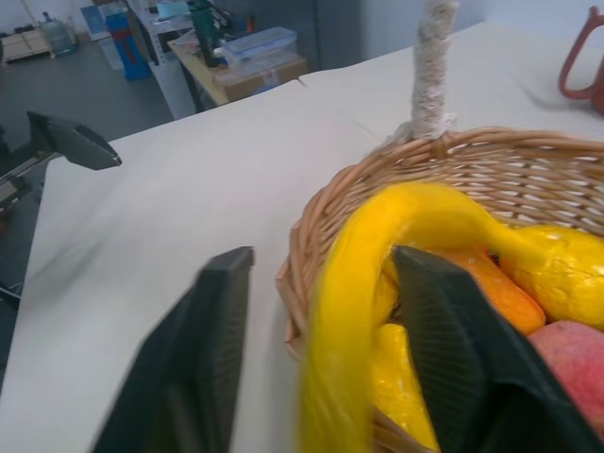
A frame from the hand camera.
Need to know the nearer one: the yellow fruit at (565, 274) or pixel (543, 169).
The yellow fruit at (565, 274).

I'd like to know which is nearer the camera: pixel (554, 148) or pixel (420, 369).
Pixel (420, 369).

Distance of pixel (590, 398) from camera < 7 centimetres?
No.

I'd like the distance from the camera to pixel (49, 314). In centimetres, please.
29.4 centimetres.

